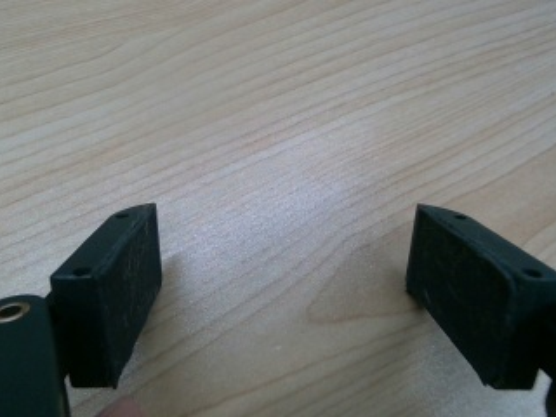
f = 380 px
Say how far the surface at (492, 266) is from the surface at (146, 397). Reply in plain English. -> The segment joining the surface at (492, 266) and the surface at (146, 397) has a length of 81 millimetres.
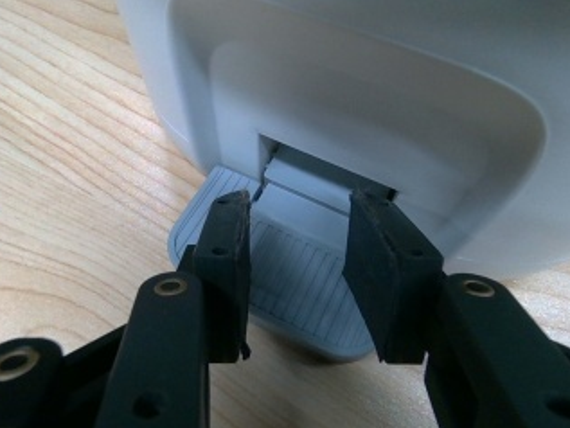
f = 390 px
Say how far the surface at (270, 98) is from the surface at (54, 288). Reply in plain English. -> The segment joining the surface at (270, 98) and the surface at (54, 288) has a length of 87 millimetres.
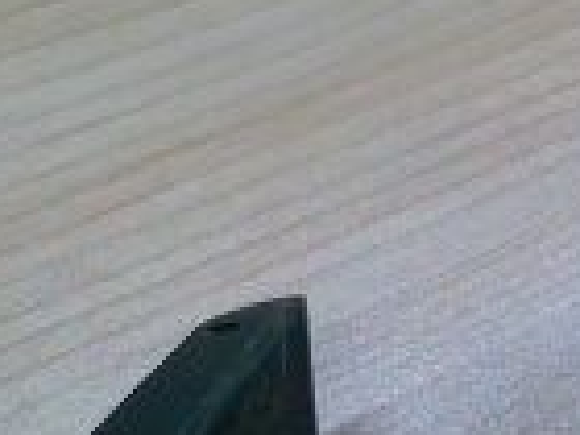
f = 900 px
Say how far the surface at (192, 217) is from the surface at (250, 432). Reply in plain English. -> The segment joining the surface at (192, 217) and the surface at (250, 432) has a length of 60 millimetres.
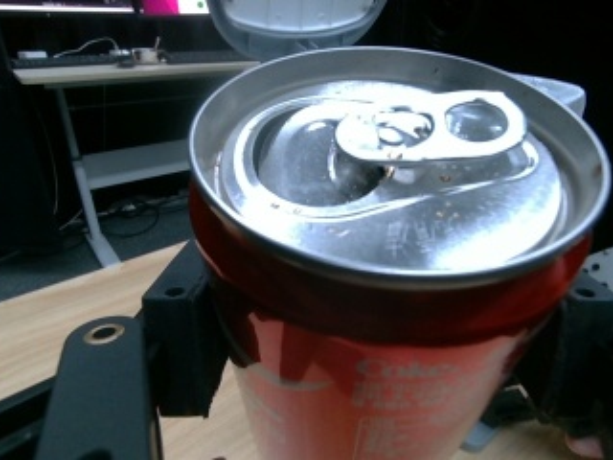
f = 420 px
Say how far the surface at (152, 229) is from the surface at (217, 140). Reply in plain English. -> The segment joining the surface at (152, 229) and the surface at (217, 140) has a length of 1904 millimetres.
